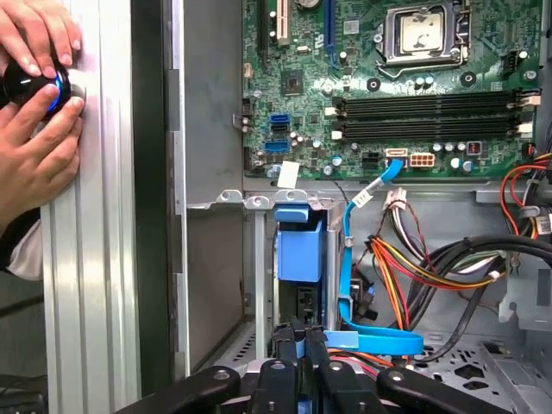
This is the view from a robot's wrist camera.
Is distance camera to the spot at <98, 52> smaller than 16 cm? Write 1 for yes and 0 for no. 0
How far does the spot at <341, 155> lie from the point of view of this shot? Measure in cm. 30.7 cm.
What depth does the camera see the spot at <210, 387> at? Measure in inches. 4.0 in.
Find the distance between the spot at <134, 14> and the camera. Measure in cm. 17.6 cm.
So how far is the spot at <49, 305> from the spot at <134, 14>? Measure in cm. 38.9 cm.
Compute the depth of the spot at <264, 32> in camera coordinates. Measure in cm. 31.3 cm.
